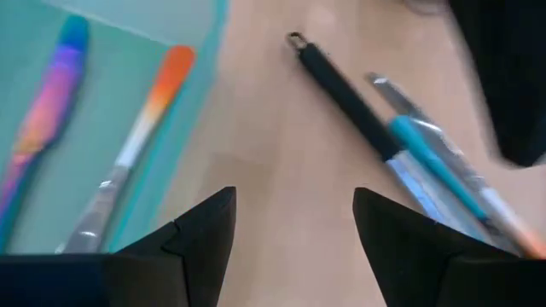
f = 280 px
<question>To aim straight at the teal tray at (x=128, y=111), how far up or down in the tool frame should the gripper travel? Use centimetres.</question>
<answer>Up by 1.4cm</answer>
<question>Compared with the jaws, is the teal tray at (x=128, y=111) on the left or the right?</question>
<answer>Left</answer>
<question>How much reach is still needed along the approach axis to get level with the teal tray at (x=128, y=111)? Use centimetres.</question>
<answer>9.5cm</answer>
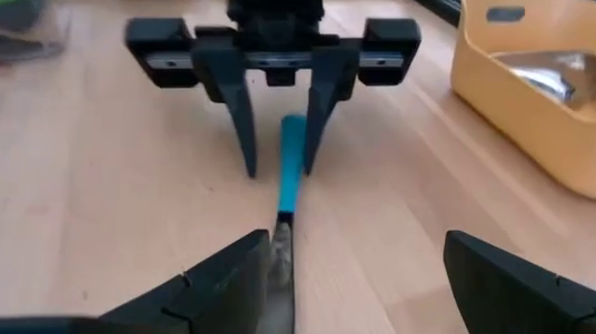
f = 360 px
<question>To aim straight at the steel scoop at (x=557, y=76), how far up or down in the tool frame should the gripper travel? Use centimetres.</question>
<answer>Up by 3.6cm</answer>
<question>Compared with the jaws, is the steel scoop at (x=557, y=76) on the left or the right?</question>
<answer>Right</answer>
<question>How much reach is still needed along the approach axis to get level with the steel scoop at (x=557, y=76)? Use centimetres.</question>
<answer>21.1cm</answer>
